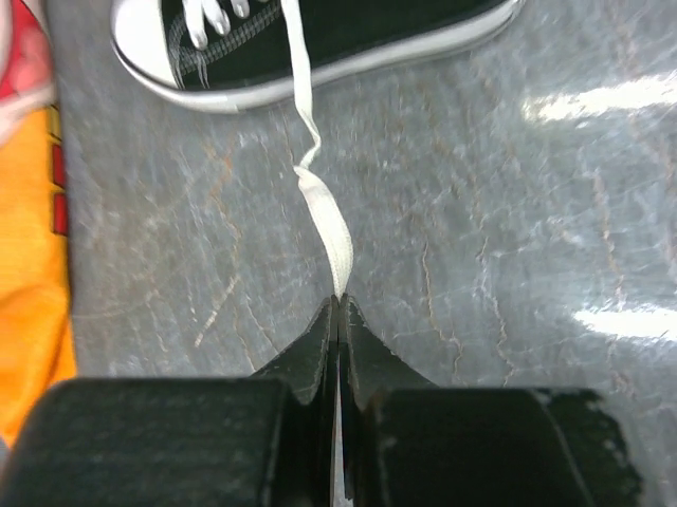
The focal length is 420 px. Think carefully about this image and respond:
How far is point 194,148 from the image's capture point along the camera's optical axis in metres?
0.297

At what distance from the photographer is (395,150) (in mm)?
240

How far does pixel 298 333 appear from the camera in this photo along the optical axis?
0.890 feet

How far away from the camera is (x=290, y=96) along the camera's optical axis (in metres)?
0.255

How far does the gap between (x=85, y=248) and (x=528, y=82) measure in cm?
35.4

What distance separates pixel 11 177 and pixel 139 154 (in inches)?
4.27

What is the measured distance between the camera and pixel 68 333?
36.1cm

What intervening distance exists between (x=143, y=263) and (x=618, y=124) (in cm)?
32.3

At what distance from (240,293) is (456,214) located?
154 millimetres

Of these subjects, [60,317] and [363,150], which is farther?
[60,317]

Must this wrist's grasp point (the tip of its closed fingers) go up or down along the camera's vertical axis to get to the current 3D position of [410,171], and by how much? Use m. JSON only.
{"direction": "up", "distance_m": 0.066}

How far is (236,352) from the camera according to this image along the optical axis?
0.959ft

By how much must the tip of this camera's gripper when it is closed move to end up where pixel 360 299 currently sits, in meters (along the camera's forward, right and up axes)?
(0.104, 0.011, -0.008)

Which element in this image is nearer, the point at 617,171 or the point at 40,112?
the point at 617,171

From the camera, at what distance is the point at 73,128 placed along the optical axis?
13.63 inches

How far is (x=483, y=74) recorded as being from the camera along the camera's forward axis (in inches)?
8.60

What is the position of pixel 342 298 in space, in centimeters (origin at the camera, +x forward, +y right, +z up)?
(14.5, -0.1, -1.5)

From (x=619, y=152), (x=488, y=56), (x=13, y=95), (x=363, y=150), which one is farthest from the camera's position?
(x=13, y=95)

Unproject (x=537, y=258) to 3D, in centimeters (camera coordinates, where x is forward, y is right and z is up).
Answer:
(21.3, 10.0, -0.2)

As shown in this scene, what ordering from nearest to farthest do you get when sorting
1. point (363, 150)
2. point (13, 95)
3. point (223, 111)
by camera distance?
point (363, 150), point (223, 111), point (13, 95)

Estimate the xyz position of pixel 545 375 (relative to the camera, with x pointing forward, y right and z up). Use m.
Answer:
(0.215, 0.105, -0.063)

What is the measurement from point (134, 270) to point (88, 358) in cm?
9.9

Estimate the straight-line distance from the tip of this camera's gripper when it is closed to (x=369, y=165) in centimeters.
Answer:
12.2

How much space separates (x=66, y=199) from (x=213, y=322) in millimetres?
181

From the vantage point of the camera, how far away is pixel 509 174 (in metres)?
0.216

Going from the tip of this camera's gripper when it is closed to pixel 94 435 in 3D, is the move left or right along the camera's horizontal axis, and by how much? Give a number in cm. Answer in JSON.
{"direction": "left", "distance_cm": 1.7}

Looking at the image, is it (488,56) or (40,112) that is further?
(40,112)
